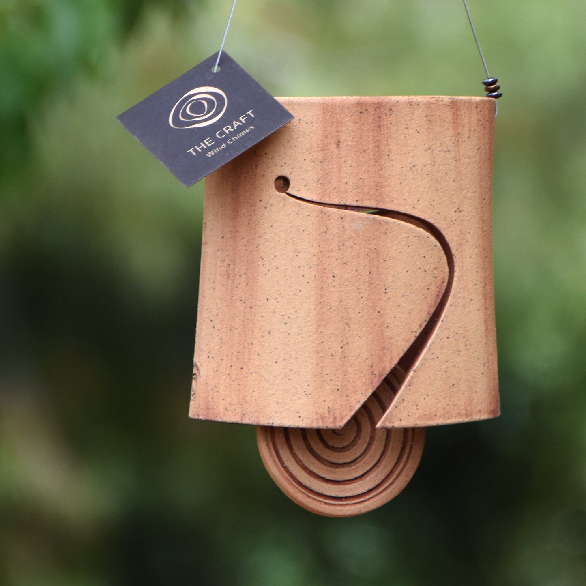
the spiral clapper at [344, 459] longest dimension: 3 in.
length estimate for the terracotta bell at [350, 292]: 6 in.
the paper hang tag at [205, 118] span across: 2 in.
the terracotta bell at [350, 292] breadth: 5 in.
depth reading for the terracotta bell at [350, 292]: 18 in.
the spiral clapper at [344, 459] observed depth: 19 in.
the paper hang tag at [205, 118] → the terracotta bell at [350, 292] length: 3 in.
